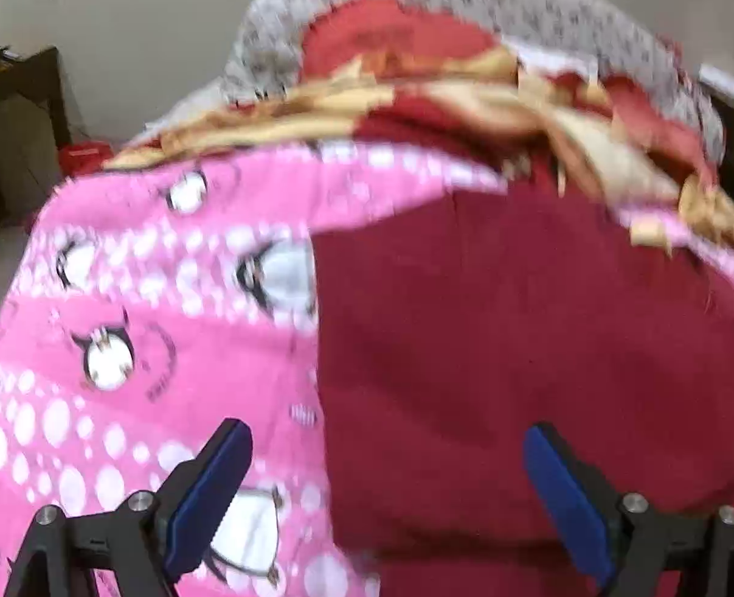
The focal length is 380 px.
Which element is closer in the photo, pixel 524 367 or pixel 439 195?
pixel 524 367

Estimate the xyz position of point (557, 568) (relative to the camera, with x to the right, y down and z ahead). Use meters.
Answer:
(0.076, 0.108, 0.106)

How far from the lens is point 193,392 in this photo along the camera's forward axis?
0.565 feet

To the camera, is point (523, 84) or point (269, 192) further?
point (523, 84)

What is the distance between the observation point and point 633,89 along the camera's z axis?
2.069ft

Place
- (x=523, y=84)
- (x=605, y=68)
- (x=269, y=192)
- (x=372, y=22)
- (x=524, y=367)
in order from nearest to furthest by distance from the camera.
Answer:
(x=524, y=367) < (x=269, y=192) < (x=523, y=84) < (x=372, y=22) < (x=605, y=68)

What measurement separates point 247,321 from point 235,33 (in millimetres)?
1143

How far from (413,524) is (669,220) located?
1.204 ft

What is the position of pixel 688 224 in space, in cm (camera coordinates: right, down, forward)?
(34.1, -8.6, 28.2)

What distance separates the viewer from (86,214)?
9.62 inches

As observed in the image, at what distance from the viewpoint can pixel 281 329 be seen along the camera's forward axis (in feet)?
0.66

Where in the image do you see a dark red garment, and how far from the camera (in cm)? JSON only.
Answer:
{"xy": [523, 362], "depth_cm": 16.4}

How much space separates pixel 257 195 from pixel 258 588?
0.744 ft

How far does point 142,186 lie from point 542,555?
35.0 centimetres

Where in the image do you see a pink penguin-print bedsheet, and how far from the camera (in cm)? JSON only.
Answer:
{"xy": [98, 331], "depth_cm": 18.1}

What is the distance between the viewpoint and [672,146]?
1.914 feet

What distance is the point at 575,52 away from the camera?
620 mm

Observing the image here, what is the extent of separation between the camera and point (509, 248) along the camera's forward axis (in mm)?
203

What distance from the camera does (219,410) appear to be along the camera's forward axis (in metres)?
0.17
